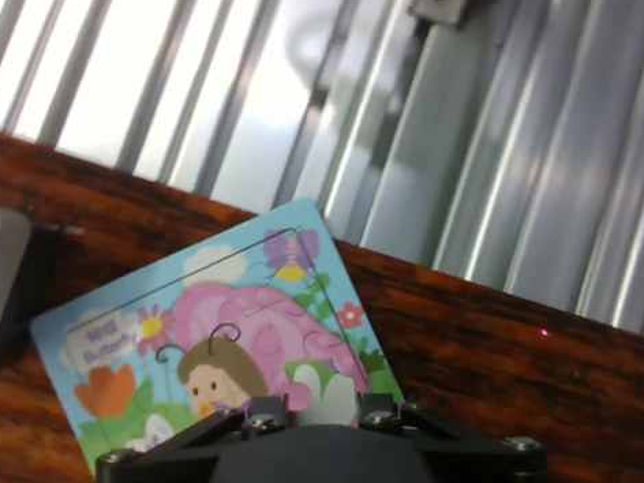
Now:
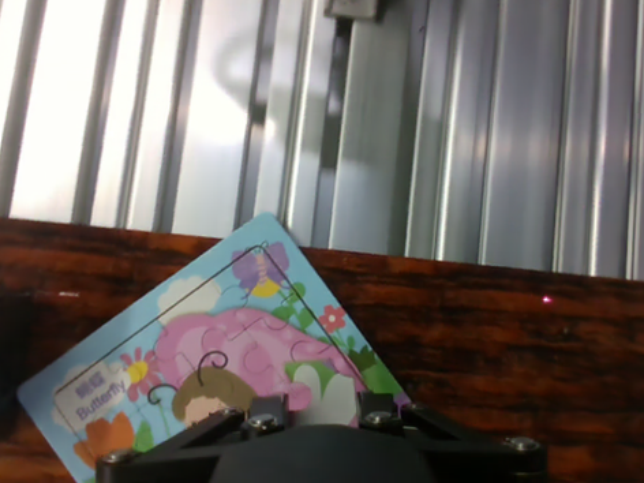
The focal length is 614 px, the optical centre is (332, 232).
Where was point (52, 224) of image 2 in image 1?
[95, 165]
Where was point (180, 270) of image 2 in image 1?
[212, 237]
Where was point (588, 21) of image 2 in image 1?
out of view
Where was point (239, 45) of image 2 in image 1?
[315, 26]
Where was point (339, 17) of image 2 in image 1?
[420, 17]
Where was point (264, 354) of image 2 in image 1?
[276, 336]
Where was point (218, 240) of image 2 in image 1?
[255, 216]
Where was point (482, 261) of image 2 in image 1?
[508, 289]
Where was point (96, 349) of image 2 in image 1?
[115, 297]
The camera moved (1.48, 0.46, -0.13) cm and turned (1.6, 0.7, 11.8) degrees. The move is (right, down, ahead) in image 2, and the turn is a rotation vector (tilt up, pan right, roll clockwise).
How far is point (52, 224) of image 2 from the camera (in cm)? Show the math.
In image 1: (95, 165)
Lens distortion: small
Corrected for the turn = (95, 165) rotated by (-1.6, -0.7, -11.8) degrees = (80, 233)
Shift in x = 80 - 52 = 28 px
Pixels from centre = 80 - 332 = -252 px
Depth = (focal length * move right - pixels from centre * move ahead) / shift = (614 * 1.48 - (-252) * (-0.13)) / 28 = (908.72 - 32.76) / 28 = 875.96 / 28 = 31.3 cm
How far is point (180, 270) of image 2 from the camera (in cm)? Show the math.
In image 1: (212, 237)
Lens distortion: small
Corrected for the turn = (212, 237) rotated by (-1.6, -0.7, -11.8) degrees = (209, 279)
Shift in x = 209 - 180 = 29 px
Pixels from centre = 209 - 332 = -123 px
Depth = (focal length * move right - pixels from centre * move ahead) / shift = (614 * 1.48 - (-123) * (-0.13)) / 29 = (908.72 - 15.99) / 29 = 892.73 / 29 = 30.8 cm
